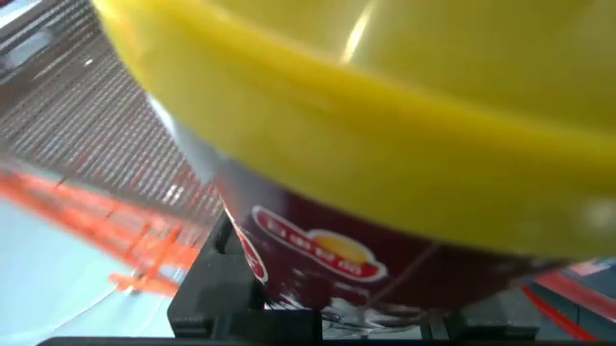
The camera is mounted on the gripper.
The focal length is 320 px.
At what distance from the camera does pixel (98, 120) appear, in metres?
I'd say 0.472 metres.
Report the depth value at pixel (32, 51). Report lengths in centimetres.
The camera is 50.3 centimetres from pixel (32, 51).
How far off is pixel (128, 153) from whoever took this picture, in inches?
Maybe 17.6 inches.
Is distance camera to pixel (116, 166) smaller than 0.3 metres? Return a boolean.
False
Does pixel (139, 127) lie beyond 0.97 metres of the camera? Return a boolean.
False
